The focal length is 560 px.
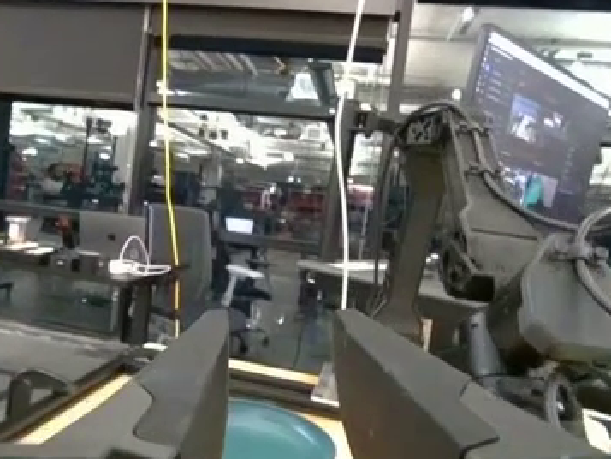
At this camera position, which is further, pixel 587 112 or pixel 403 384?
pixel 587 112

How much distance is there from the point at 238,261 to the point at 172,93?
1.086m

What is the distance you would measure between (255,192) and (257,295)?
0.615 m

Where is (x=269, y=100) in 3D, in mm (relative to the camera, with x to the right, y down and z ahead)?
(-221, -754, 3250)

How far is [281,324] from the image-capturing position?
10.595 feet

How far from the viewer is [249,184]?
333.4 cm

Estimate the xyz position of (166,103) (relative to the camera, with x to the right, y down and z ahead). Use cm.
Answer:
(-79.8, -72.0, 310.0)

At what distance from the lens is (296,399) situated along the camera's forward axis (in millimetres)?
765

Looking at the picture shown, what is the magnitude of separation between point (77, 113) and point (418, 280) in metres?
3.057

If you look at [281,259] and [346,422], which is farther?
[281,259]

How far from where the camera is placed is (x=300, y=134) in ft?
10.837

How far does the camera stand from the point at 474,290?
1.447ft

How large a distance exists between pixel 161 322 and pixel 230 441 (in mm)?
1895

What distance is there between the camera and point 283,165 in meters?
3.321

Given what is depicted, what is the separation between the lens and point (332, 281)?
130.5 cm

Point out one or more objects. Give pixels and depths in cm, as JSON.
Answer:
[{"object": "dark teal plate", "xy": [276, 444], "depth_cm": 63.4}]

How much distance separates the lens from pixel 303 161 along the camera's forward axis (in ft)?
10.868

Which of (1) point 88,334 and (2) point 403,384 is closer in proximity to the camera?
(2) point 403,384
